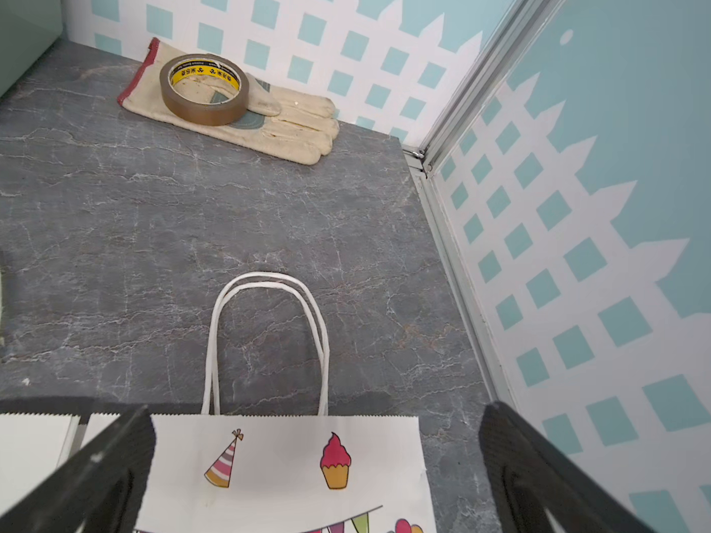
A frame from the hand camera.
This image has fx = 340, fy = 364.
Q1. The gripper must shift which way to line up with the handles seen at 266,337, left or right?
A1. Left

Q2. depth of the handles seen at 266,337
A2. 0.267 meters

